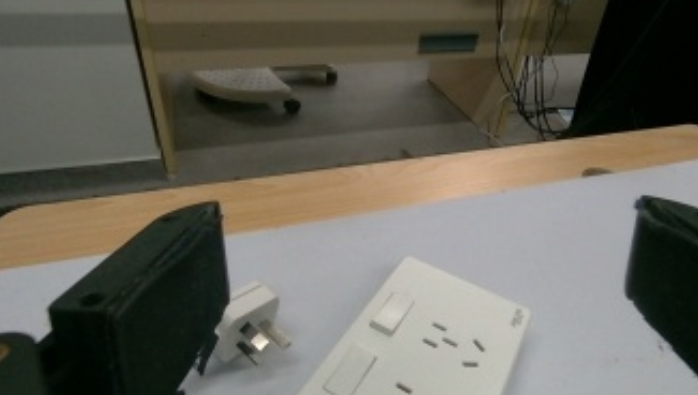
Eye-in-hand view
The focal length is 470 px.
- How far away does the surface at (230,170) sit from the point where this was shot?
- Roughly 1.54 meters.
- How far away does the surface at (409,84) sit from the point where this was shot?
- Roughly 2.18 meters.
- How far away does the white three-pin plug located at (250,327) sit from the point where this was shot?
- Roughly 0.25 meters.
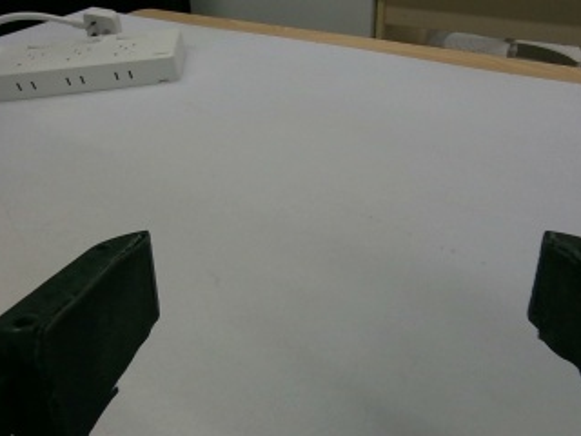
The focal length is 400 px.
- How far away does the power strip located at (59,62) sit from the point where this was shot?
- Roughly 0.37 meters.
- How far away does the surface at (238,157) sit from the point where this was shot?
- Roughly 0.27 meters.
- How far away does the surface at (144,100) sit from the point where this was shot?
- Roughly 0.35 meters.
